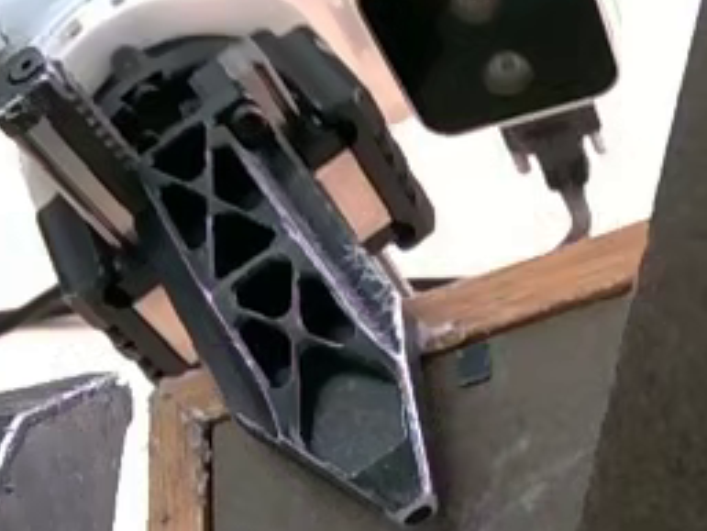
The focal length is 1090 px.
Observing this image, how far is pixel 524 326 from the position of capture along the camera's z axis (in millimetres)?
147

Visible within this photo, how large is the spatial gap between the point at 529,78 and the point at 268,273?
6.6cm

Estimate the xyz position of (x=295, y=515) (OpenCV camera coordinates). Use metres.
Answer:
(-0.007, 0.032, 0.137)

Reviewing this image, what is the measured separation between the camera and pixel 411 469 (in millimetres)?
130

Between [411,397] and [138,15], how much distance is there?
0.08 metres

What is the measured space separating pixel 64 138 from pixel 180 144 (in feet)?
0.06

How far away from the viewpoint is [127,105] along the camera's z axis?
174mm

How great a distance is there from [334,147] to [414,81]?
22mm

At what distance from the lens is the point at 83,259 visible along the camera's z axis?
17.1 centimetres

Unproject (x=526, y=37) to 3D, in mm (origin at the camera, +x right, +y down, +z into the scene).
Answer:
(29, -38, 185)

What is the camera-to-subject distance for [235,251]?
0.16m

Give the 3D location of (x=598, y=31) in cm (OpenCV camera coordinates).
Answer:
(4.1, -3.8, 18.4)

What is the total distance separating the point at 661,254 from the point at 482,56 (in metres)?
0.12

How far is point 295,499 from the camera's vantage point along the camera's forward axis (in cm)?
13.9

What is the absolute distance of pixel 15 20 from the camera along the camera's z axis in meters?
0.22

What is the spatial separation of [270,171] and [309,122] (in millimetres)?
20

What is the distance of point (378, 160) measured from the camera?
7.13 inches

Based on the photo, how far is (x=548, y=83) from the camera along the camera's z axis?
19.2cm
